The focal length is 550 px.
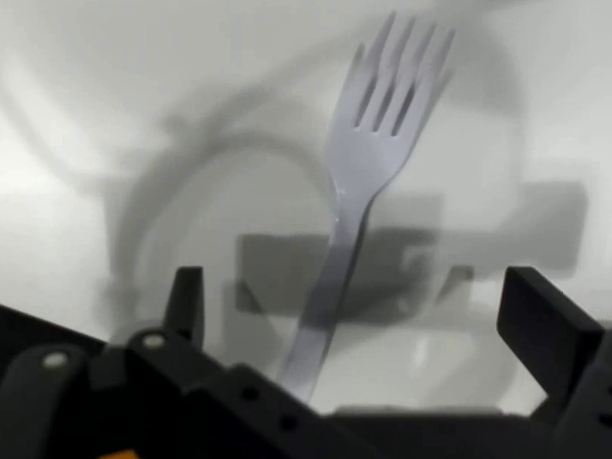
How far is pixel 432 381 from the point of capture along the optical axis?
20.9 cm

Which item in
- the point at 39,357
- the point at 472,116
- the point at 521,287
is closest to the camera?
the point at 39,357

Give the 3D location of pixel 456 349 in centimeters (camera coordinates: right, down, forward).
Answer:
(5.3, 4.3, 20.6)

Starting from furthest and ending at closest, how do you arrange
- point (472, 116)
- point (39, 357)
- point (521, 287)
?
point (472, 116) → point (521, 287) → point (39, 357)

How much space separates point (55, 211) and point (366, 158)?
10.2 centimetres

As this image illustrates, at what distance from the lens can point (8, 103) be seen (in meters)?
0.160

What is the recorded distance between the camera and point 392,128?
0.578 feet

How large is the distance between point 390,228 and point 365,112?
1.57 inches

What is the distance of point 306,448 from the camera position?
7.8 centimetres

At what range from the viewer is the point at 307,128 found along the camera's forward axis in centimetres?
17.4

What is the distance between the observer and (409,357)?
0.673 feet

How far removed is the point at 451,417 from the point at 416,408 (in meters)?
0.119

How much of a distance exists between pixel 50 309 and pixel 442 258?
0.446ft

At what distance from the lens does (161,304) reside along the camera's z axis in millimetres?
187

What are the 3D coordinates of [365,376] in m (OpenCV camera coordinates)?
(0.021, 0.054, 0.206)

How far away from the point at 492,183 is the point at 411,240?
0.103ft

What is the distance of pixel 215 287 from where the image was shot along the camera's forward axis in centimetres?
18.7

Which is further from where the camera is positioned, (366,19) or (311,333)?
(311,333)

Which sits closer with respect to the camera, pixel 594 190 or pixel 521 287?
pixel 521 287

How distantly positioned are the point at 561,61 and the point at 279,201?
9.5cm

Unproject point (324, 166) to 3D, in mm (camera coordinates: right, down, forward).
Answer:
(6, -20, 178)

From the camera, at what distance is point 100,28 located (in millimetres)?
157

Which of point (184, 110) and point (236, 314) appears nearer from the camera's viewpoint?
point (184, 110)
